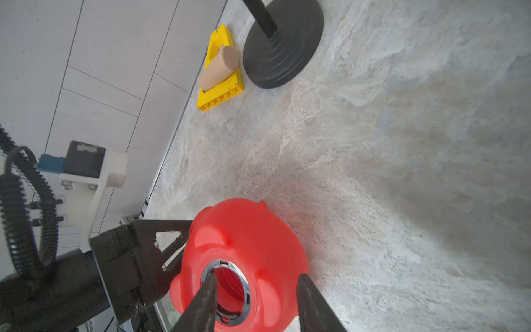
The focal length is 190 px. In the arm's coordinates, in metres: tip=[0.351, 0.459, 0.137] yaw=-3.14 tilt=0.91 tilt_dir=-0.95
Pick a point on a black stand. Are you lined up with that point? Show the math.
Black stand: at (286, 29)
Spot straight below the gripper: (329, 253)
Gap right in the picture ≈ -0.026 m
Gap up in the picture ≈ 0.257 m
Picture right, in the arm's axes = (cos(yaw), sin(yaw)) = (cos(-3.14), sin(-3.14)) = (-1.000, -0.002)
Picture up, in the arm's axes = (-sin(yaw), cos(yaw)) = (0.002, -1.000)
Move = gap right × picture right + gap up × picture up = -0.026 × (-1.000, -0.002) + 0.257 × (0.002, -1.000) = (0.027, -0.257) m
Target = tip + move = (0.351, 0.459) + (0.027, -0.257) = (0.378, 0.202) m
Distance to move = √(0.027² + (-0.257)²) = 0.258 m
Lined up (within 0.02 m)? 0.258 ≥ 0.02, so no
